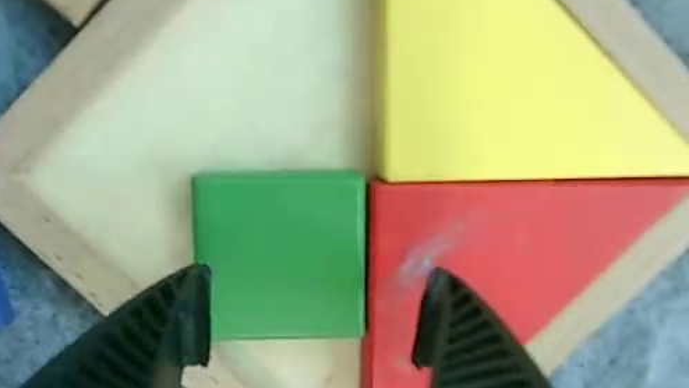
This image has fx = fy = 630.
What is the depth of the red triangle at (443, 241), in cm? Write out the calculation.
True span ≈ 4.6 cm
Edge pixels: (390, 184), (533, 337)
Span in the image = sqrt((533 - 390)^2 + (337 - 184)^2) = 209 px
Depth = focal length * true span / span in the image = 630 * 4.6 / 209 = 13.9 cm
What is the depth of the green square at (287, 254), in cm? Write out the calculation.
True span ≈ 3.4 cm
Edge pixels: (195, 256), (364, 253)
Span in the image = sqrt((364 - 195)^2 + (256 - 253)^2) = 169 px
Depth = focal length * true span / span in the image = 630 * 3.4 / 169 = 12.7 cm
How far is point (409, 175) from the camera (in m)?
0.128
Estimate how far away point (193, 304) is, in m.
0.109
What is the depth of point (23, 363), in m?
0.141
